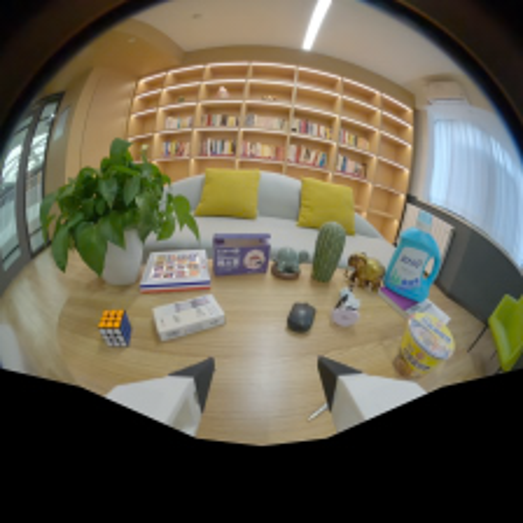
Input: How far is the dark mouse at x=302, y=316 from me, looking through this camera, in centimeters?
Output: 41.7 centimeters
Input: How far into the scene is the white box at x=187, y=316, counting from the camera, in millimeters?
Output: 380 millimeters
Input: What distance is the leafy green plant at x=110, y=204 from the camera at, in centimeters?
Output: 28.7 centimeters
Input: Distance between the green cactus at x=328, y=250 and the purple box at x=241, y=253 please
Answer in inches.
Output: 9.6 inches
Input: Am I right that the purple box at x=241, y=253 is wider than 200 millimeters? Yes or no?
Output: no
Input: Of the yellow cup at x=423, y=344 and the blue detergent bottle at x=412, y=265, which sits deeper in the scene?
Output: the blue detergent bottle
